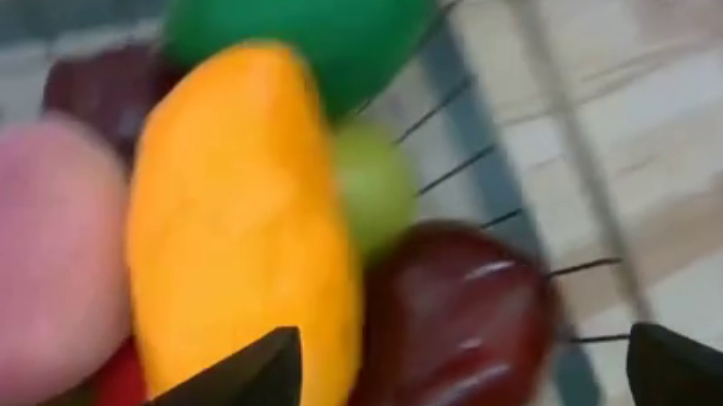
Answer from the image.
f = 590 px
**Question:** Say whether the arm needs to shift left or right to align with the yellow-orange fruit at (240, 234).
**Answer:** left

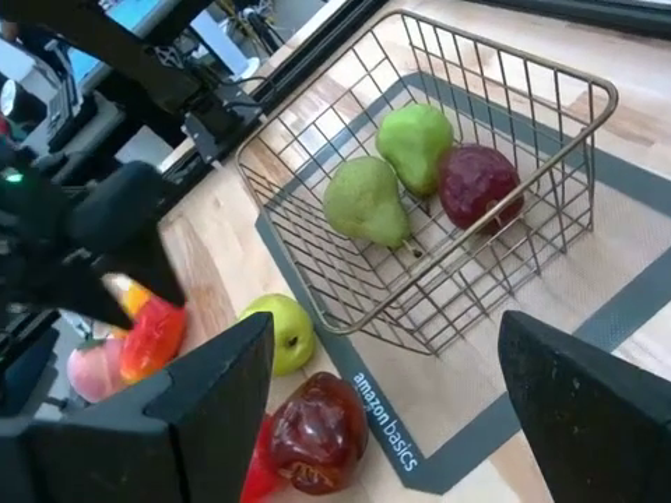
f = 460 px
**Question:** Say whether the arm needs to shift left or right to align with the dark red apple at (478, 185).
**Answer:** right

